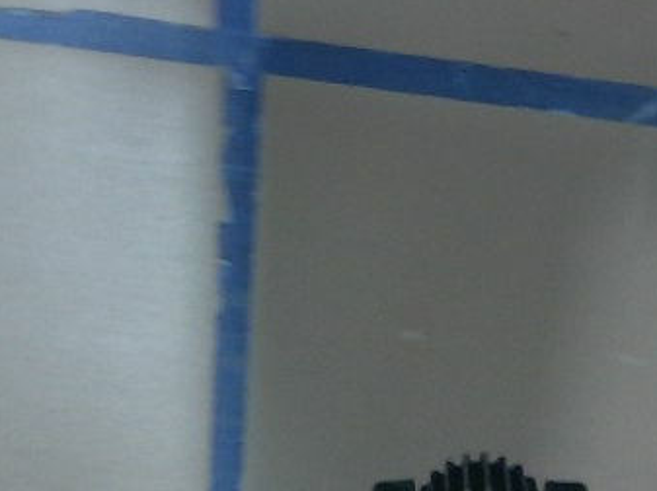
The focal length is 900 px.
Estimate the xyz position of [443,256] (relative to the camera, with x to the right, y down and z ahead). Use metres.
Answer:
(0.031, 0.003, 0.244)

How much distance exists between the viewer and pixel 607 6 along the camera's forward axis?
214mm

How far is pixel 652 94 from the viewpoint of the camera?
0.725 feet

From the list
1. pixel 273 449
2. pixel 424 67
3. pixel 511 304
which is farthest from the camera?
pixel 273 449

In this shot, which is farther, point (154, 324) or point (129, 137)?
point (154, 324)

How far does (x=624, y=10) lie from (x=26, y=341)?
7.34 inches

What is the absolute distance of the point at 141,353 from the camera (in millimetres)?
265

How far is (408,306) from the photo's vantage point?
25.1 centimetres

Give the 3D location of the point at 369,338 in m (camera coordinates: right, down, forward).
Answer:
(0.012, 0.026, 0.256)

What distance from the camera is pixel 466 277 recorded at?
0.807 feet

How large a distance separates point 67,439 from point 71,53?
0.382ft

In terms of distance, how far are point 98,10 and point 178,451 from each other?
130mm

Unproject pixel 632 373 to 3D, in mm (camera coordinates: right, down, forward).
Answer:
(87, 36, 253)

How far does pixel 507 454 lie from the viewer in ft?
0.878

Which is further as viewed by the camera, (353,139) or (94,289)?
(94,289)

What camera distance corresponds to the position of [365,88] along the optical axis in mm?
228

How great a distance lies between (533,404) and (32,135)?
0.512ft

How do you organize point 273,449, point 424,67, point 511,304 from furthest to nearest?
point 273,449, point 511,304, point 424,67

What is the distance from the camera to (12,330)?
266 mm

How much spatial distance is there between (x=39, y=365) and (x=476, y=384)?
0.126 meters

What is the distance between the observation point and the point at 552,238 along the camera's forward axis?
0.784ft

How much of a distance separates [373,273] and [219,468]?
80mm
